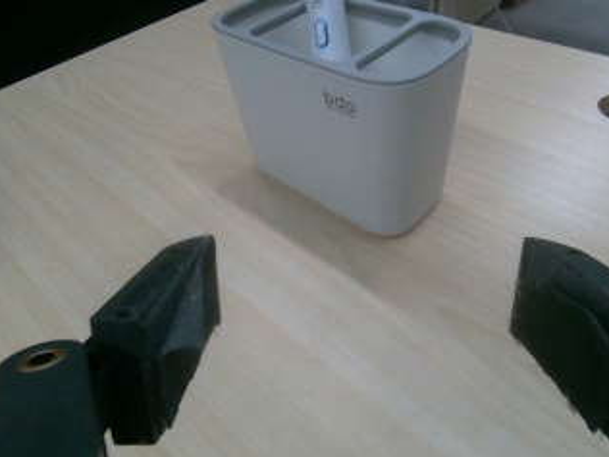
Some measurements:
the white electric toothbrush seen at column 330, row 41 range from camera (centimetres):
24.9
